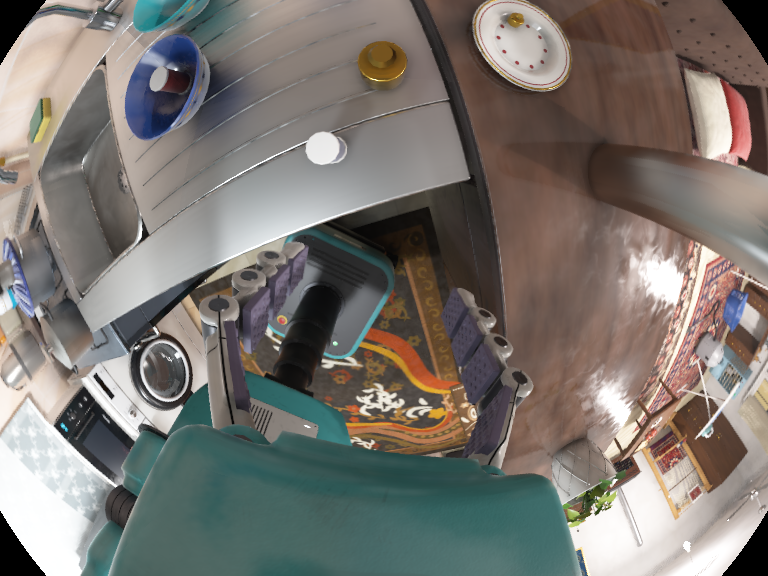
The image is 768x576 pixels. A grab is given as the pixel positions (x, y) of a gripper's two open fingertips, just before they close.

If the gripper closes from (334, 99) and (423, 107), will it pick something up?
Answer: No

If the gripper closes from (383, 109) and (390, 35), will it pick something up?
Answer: Yes

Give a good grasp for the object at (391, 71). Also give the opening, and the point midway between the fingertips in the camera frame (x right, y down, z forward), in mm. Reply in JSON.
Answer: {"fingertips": [[349, 72], [415, 69]], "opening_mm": 65, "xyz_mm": [-1, -211, 199]}

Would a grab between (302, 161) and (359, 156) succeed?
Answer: Yes

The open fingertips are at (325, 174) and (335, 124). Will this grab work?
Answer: Yes

